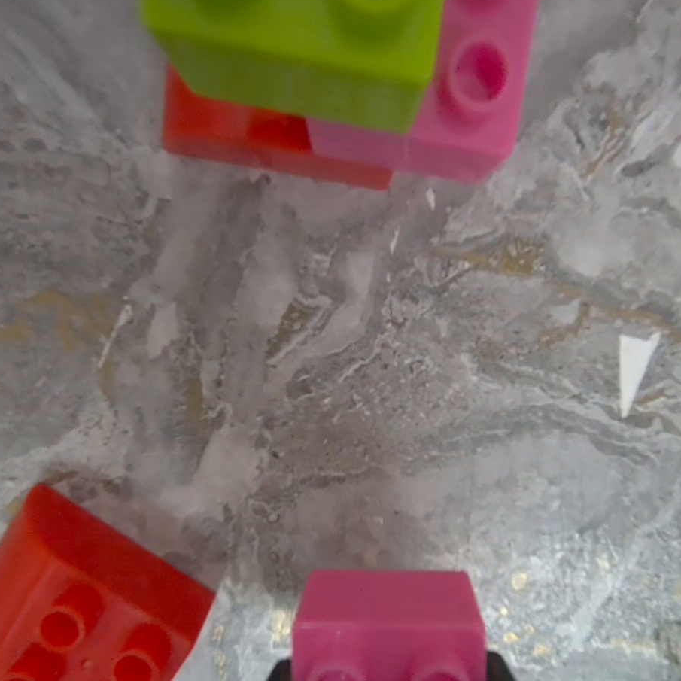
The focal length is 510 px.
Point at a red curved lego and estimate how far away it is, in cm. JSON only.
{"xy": [77, 626], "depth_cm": 9.9}
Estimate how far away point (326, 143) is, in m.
0.081
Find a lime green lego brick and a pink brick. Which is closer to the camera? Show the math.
Lime green lego brick: at (292, 20), depth ≈ 5.2 cm
Pink brick: at (387, 667), depth ≈ 8.0 cm
Depths: 5.2 < 8.0
Answer: lime green lego brick
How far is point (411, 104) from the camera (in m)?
0.061
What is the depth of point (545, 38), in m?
0.107
